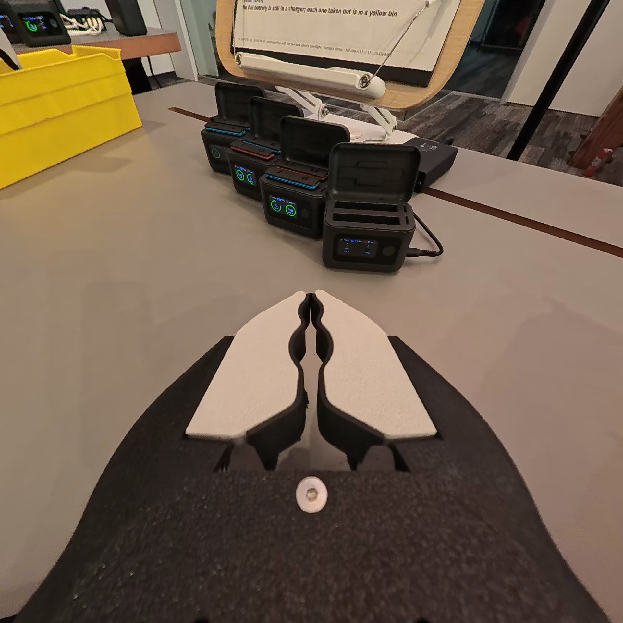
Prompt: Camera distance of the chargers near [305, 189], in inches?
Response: 9.8 inches, roughly.

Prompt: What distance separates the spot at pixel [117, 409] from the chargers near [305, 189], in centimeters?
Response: They're about 23.2 centimeters apart.

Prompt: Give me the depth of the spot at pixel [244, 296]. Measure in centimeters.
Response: It's about 23.2 centimeters away.

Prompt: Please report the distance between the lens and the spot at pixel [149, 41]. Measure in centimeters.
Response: It's about 59.5 centimeters away.

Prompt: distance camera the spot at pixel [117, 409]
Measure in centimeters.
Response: Depth: 17.1 centimeters.

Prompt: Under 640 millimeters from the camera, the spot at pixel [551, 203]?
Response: Yes.

